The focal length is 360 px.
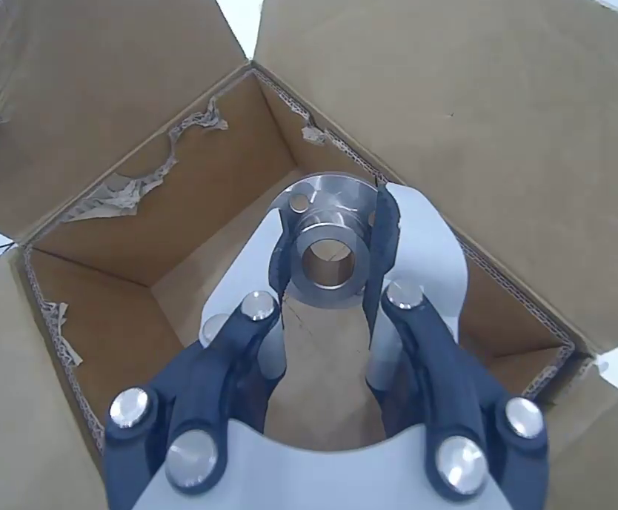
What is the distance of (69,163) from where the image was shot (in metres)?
0.25

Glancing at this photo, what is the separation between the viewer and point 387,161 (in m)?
0.21

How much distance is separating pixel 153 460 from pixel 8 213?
0.26m

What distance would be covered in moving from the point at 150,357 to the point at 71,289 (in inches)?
3.35

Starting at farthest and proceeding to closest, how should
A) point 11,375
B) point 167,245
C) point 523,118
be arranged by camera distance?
point 167,245 > point 11,375 > point 523,118

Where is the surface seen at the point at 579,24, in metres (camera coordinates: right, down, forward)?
(0.106, -0.090, 0.118)

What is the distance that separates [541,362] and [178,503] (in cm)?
19.5

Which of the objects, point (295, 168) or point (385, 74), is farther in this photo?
point (295, 168)

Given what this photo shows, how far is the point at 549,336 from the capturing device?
181mm

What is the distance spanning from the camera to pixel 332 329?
0.36m

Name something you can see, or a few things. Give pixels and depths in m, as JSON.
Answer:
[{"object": "metal flange", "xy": [327, 270], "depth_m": 0.138}]

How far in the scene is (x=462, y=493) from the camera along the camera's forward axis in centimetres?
5.7

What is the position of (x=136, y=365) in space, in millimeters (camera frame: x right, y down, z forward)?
(-136, 86, 299)

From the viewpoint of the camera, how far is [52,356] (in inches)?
9.42

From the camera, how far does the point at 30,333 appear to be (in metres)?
0.24

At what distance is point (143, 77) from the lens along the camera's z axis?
0.786ft

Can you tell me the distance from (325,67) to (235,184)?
18.2 centimetres

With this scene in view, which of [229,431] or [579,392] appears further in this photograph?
[579,392]
